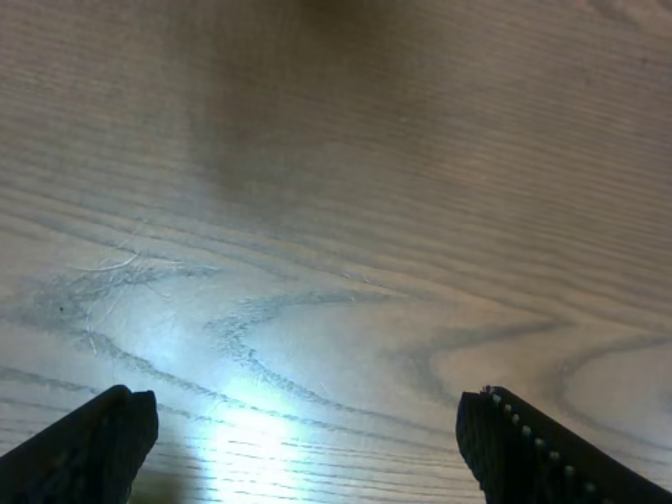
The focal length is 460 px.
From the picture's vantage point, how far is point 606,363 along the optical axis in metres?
0.306

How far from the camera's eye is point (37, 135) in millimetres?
214

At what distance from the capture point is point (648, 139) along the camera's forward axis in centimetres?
28.9

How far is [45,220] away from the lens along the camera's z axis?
22.1 centimetres

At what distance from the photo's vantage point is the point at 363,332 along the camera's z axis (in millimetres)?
267

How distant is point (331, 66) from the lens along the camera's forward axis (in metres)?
0.241

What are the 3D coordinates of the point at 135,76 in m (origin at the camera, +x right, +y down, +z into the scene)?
(-0.100, -0.088, 0.220)

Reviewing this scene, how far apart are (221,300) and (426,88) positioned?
0.531ft

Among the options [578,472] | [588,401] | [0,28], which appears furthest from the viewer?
[588,401]

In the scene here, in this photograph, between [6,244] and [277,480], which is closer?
[6,244]

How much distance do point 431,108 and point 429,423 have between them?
0.189 m

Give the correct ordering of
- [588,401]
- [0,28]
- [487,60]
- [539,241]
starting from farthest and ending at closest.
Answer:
[588,401] > [539,241] > [487,60] > [0,28]

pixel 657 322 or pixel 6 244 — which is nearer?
pixel 6 244

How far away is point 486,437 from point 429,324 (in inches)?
7.19

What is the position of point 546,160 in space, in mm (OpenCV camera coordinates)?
(124, -54, 276)

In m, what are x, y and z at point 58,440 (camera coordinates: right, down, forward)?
(-0.043, 0.029, 0.067)

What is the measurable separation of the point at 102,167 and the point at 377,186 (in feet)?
0.475

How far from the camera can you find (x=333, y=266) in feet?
0.843

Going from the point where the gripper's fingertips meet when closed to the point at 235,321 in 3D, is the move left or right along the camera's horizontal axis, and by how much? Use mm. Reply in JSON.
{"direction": "left", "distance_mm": 49}

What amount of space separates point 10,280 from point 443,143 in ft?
0.794

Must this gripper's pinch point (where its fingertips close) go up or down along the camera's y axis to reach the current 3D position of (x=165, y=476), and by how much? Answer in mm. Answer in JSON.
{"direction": "down", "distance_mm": 95}

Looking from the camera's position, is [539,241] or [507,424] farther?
[539,241]

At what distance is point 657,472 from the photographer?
32.9 centimetres

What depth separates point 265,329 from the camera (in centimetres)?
25.4

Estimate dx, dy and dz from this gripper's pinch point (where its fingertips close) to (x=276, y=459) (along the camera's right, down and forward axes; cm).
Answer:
(-2.9, 9.0, 17.2)

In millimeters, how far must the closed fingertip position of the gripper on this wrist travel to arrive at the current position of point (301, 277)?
161

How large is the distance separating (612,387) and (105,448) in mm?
326
